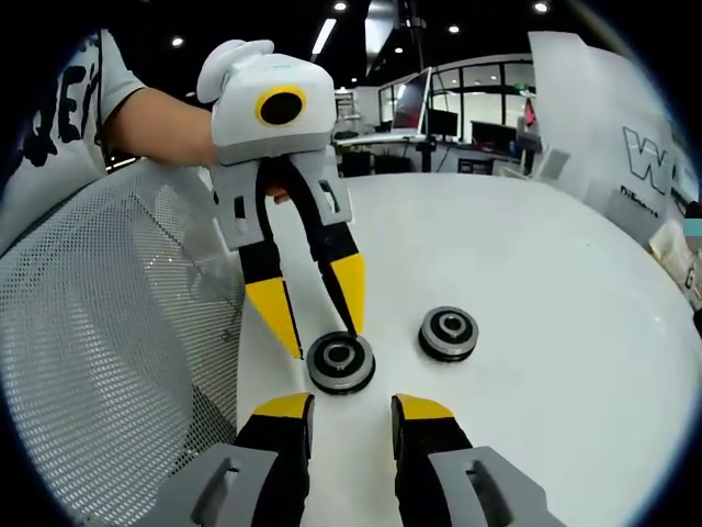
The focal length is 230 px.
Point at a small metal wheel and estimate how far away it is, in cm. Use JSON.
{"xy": [340, 357], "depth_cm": 13.5}
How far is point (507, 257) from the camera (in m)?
0.246
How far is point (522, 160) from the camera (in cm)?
133.3
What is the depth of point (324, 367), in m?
0.133
